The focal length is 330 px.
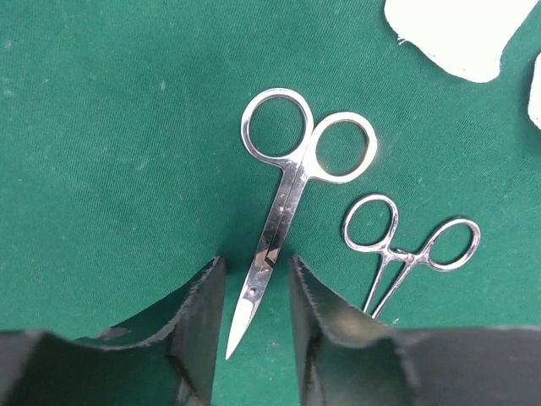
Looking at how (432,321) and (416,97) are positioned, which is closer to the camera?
(416,97)

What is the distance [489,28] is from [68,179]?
0.164m

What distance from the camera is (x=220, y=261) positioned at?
13.0 cm

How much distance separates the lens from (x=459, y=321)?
0.567ft

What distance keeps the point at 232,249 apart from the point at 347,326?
0.080 metres

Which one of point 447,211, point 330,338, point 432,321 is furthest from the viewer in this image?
point 432,321

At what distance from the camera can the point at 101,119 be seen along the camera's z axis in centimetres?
11.9

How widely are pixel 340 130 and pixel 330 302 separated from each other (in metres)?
0.066

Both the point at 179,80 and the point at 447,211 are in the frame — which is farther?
the point at 447,211

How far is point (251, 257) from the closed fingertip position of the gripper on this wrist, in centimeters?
0.3

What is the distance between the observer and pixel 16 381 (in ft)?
0.099

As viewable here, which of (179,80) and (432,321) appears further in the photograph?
(432,321)

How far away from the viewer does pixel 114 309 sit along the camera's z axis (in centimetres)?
15.4

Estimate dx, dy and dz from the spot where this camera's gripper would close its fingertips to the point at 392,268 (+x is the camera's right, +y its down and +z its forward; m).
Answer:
(0.063, 0.005, 0.008)

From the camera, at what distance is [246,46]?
0.112 m

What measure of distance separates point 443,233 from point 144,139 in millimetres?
133

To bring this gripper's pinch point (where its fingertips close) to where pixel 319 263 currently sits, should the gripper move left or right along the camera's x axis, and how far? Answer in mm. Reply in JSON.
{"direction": "right", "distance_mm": 28}

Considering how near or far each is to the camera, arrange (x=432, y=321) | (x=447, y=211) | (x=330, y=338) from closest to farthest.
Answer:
1. (x=330, y=338)
2. (x=447, y=211)
3. (x=432, y=321)

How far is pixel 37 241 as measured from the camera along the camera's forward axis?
13.7cm

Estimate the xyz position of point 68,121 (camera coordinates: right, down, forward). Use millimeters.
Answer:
(-75, -31, 118)

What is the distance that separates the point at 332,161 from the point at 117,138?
8.2 centimetres

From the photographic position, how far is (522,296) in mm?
168

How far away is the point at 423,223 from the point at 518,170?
0.044 metres

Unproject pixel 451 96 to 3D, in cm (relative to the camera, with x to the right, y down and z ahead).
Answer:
(6.7, -4.1, 12.4)

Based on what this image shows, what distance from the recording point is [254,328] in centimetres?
16.5

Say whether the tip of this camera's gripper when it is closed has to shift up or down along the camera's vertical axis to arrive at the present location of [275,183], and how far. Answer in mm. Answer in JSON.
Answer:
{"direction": "up", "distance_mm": 34}

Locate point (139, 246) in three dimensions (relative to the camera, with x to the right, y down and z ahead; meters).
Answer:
(-0.059, 0.018, 0.141)
